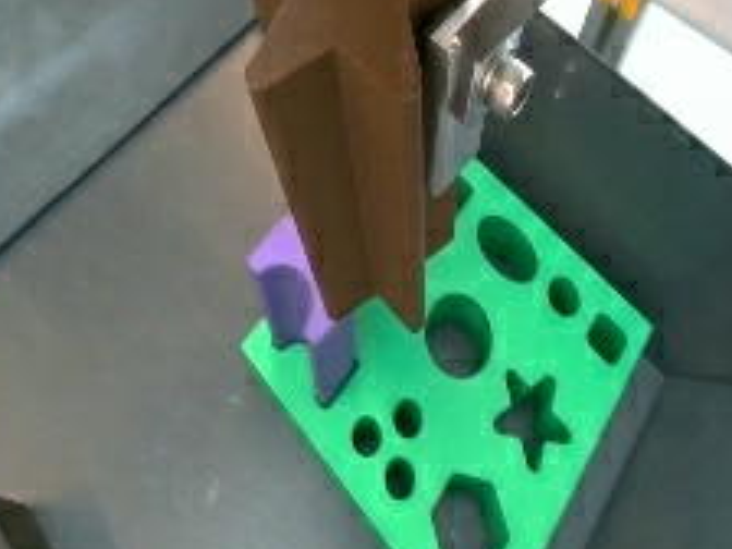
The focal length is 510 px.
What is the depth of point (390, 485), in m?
0.39
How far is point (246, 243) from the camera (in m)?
0.48
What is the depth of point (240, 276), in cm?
46.7
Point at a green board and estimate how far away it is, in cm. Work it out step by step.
Pixel: (521, 357)
Endpoints: (352, 495), (618, 294)
Apparent span = √((618 - 352)² + (495 - 294)²) = 333 px
Real span ≈ 24.2 cm
Distance = focal length · real span / apparent span = 510 · 24.2 / 333 = 37.1 cm
